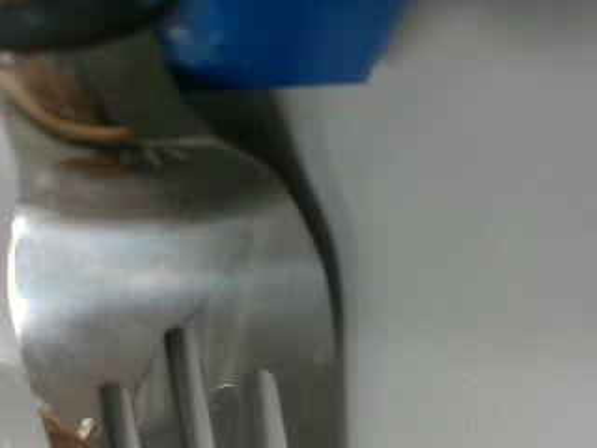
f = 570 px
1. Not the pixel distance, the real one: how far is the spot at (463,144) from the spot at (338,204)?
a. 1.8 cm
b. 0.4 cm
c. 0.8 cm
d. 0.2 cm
a
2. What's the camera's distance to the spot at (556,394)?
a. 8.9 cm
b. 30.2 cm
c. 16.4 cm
a
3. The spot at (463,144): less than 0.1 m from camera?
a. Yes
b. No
a
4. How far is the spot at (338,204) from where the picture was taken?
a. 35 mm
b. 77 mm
b
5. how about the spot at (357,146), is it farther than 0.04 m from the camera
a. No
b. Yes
b
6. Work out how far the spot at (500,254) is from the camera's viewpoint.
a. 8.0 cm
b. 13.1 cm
a
